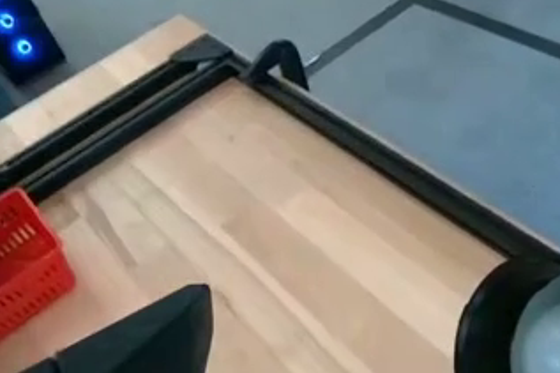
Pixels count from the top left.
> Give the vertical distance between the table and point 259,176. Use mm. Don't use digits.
Zero millimetres.
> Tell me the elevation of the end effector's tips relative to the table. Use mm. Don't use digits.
Three hundred nineteen millimetres.
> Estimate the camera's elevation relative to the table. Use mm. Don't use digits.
Four hundred sixteen millimetres.
